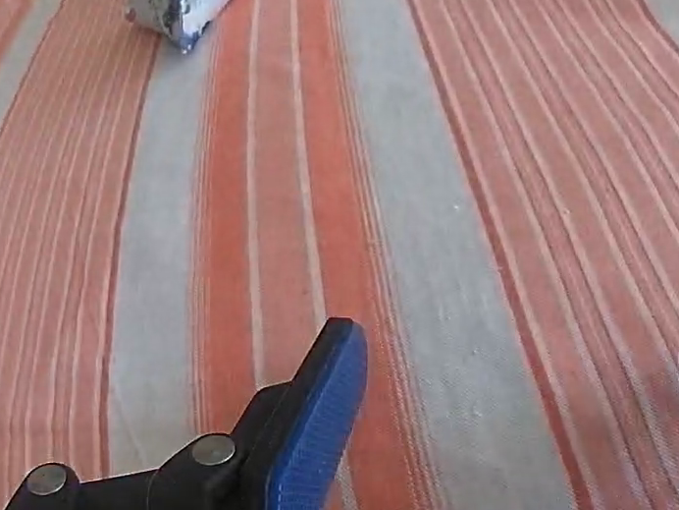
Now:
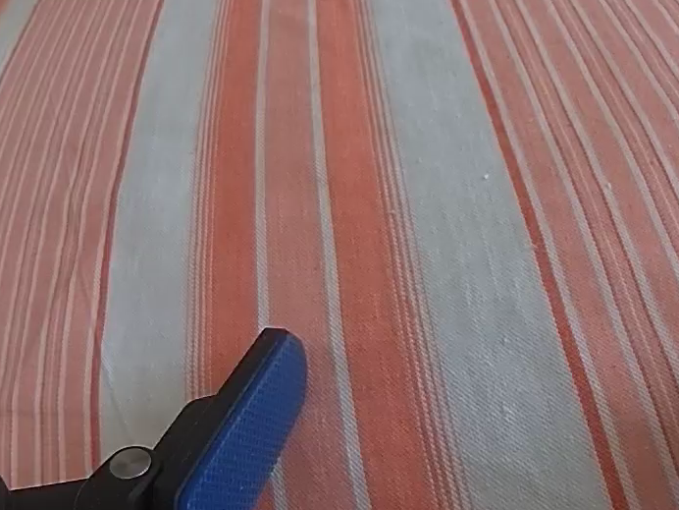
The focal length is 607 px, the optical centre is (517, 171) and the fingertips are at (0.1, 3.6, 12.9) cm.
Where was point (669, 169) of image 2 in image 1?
[623, 194]
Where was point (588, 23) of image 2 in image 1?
[548, 63]
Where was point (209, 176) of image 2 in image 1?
[205, 213]
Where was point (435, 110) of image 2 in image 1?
[409, 148]
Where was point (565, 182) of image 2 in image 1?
[527, 209]
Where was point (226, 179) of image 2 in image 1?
[220, 215]
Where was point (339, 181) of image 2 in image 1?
[323, 215]
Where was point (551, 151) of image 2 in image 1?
[514, 182]
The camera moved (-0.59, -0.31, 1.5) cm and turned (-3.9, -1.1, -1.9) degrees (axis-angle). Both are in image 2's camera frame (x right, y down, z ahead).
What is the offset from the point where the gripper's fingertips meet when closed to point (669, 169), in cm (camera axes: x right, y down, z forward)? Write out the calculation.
In image 1: (623, 194)
Lens distortion: too large to triangulate
Depth by eye ≈ 14.5 cm
Right of the camera = (x - centre x) * depth / focal length = (669 - 517) * 14.5 / 607 = 3.6 cm
Down from the camera = (y - centre y) * depth / focal length = (169 - 171) * 14.5 / 607 = 0.0 cm
From the fingertips = (right, down, depth) - fingertips = (3.6, 0.0, 14.5) - (0.1, 3.6, 12.9) = (3.5, -3.6, 1.6) cm
Between the fingers? no
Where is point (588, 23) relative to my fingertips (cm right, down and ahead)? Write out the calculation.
In image 1: (548, 63)
Lens distortion: too large to triangulate
Depth by eye ≈ 18.0 cm
Right of the camera = (x - centre x) * depth / focal length = (588 - 517) * 18.0 / 607 = 2.1 cm
Down from the camera = (y - centre y) * depth / focal length = (23 - 171) * 18.0 / 607 = -4.4 cm
From the fingertips = (right, down, depth) - fingertips = (2.1, -4.4, 18.0) - (0.1, 3.6, 12.9) = (2.0, -8.0, 5.1) cm
Between the fingers? no
